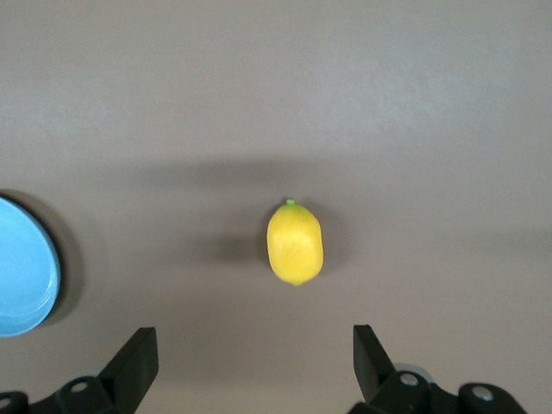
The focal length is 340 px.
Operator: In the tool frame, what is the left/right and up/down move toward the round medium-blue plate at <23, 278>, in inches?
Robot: left by 12.7, then down by 2.5
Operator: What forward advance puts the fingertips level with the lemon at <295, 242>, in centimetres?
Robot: 17.4
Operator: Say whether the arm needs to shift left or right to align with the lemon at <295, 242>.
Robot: right
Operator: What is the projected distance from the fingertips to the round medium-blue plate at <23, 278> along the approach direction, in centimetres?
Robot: 27.2
